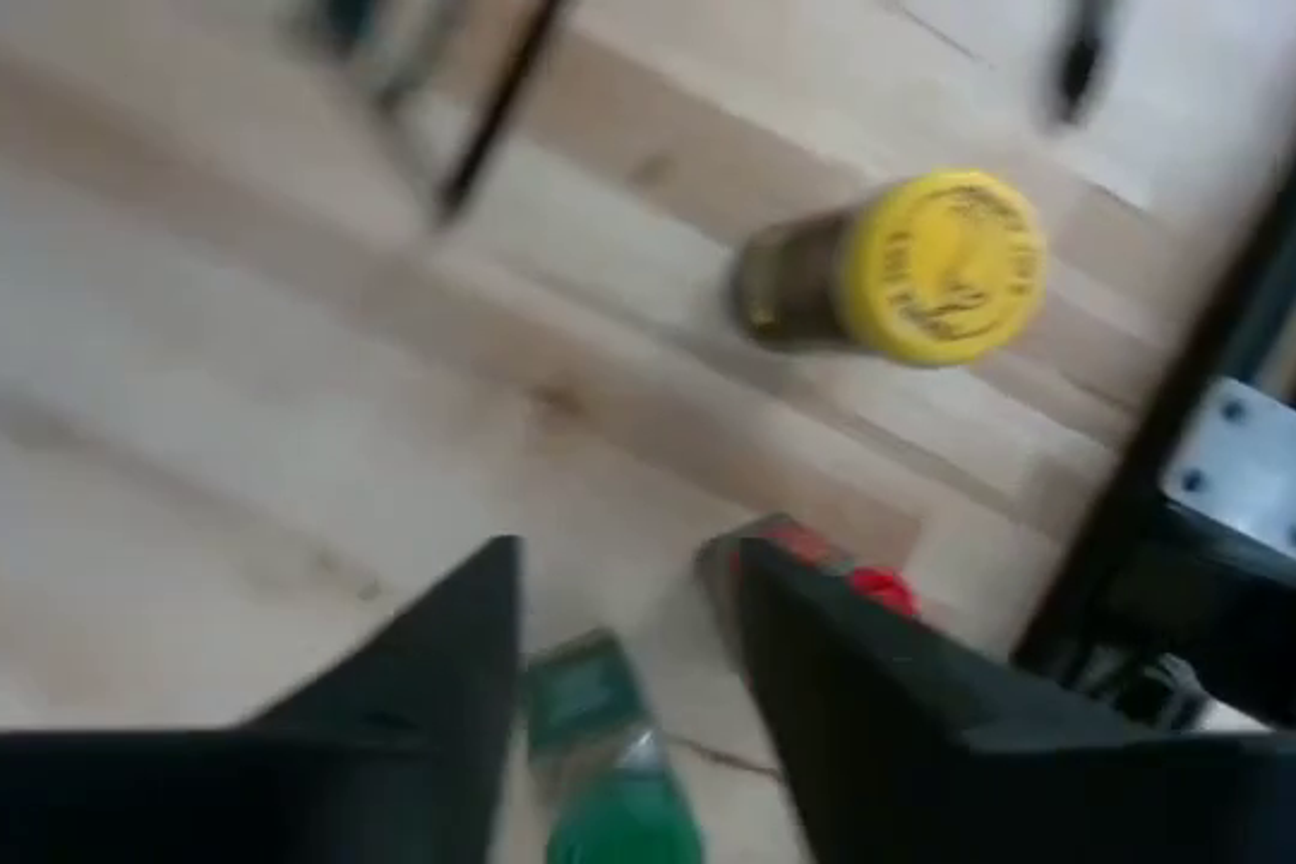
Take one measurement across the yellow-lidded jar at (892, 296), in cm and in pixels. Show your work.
Actual span ≈ 4.4 cm
Edges: (864, 201), (913, 366)
Span in pixels = √((913 - 864)² + (366 - 201)²) = 172 px
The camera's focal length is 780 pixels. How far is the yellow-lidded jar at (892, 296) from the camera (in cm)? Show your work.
Depth = focal length · actual span / span in pixels = 780 · 4.4 / 172 = 20.0 cm
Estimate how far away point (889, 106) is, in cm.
29.1
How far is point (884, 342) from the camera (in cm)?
19.5
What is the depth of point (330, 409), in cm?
28.9
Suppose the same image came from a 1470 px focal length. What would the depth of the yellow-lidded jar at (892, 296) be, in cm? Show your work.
Depth = focal length · actual span / span in pixels = 1470 · 4.4 / 172 = 37.6 cm
